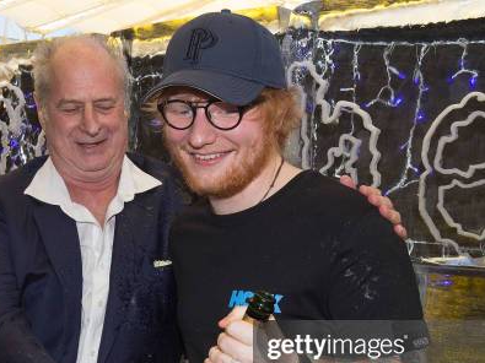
Question: how long is the black-framed glasses at pixel (211, 110)
Answer: 0.13 m.

Question: Give me the width of the navy baseball cap at pixel (222, 58), please.
Answer: 0.16 m.

Question: What is the distance between the camera and the navy baseball cap at pixel (222, 58)?
Answer: 1.46 m.

Question: Estimate the distance from the camera to the black-framed glasses at pixel (211, 110).
Answer: 1.48 m.

